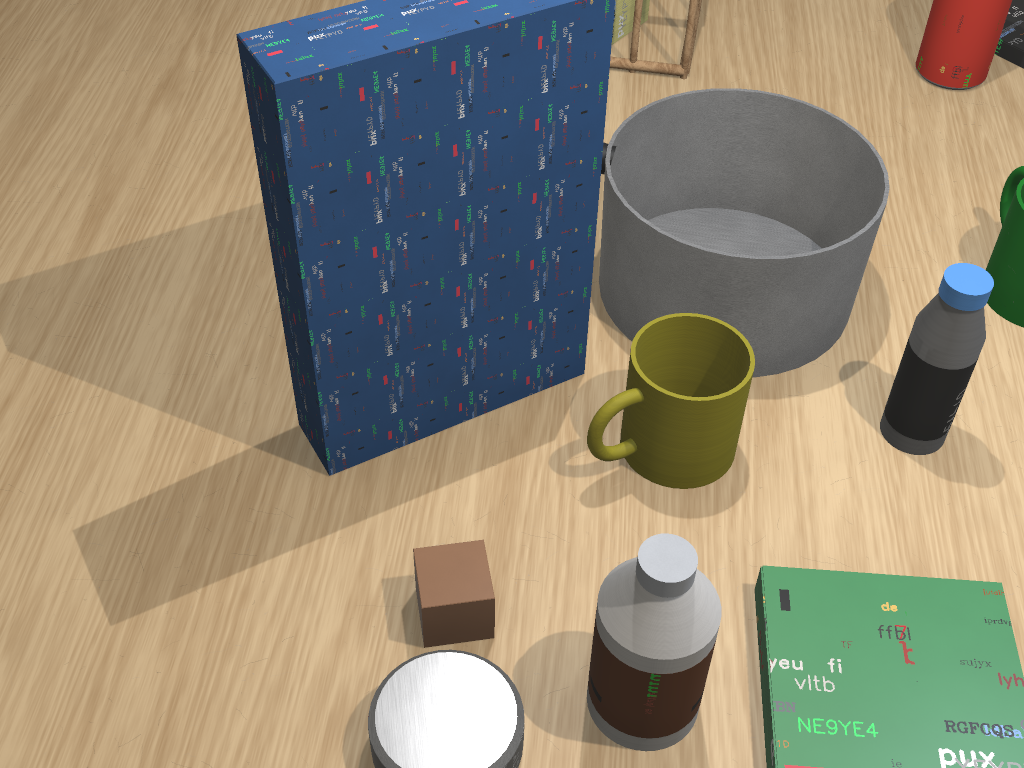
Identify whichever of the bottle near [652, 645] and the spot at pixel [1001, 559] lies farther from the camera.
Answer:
the spot at pixel [1001, 559]
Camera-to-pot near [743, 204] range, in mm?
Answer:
about 1028mm
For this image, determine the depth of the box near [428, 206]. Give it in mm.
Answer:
about 722mm
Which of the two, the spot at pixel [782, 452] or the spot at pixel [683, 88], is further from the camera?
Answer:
the spot at pixel [683, 88]
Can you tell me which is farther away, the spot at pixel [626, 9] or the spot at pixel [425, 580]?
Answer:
the spot at pixel [626, 9]
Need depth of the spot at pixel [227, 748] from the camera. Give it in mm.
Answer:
about 701mm
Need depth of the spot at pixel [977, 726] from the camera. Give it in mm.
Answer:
about 689mm
